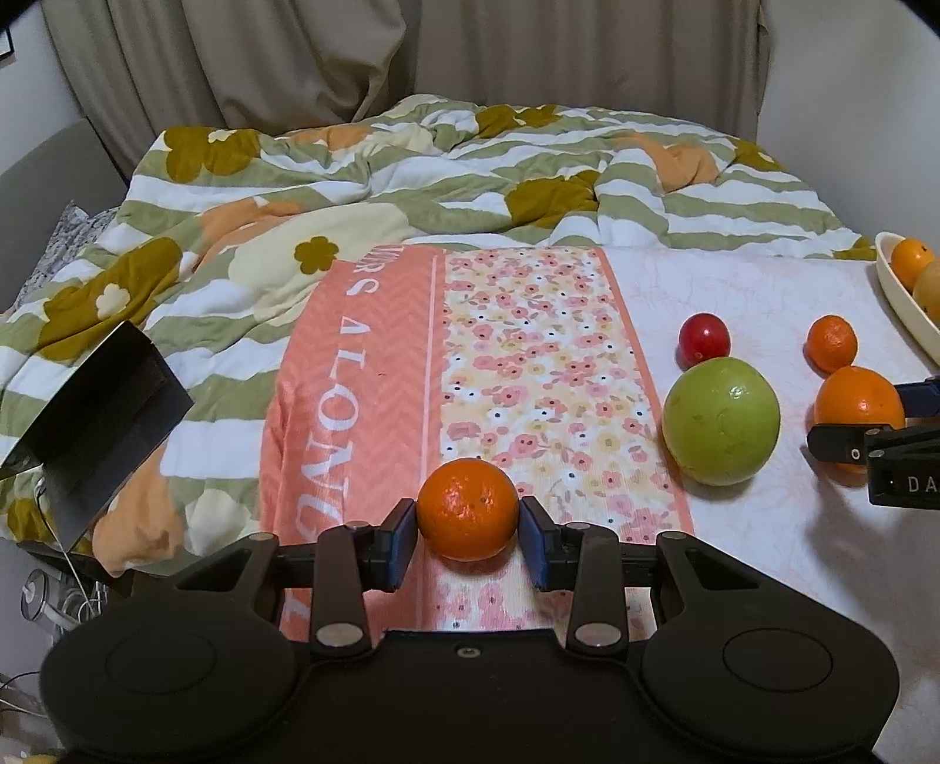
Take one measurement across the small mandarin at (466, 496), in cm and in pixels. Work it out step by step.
True size ≈ 3.6 cm
Edges: (465, 458), (470, 561)
Size in the image = √((470 − 465)² + (561 − 458)²) = 103 px
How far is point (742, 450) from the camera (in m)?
0.149
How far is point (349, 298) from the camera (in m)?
0.253
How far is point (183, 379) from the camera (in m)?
0.518
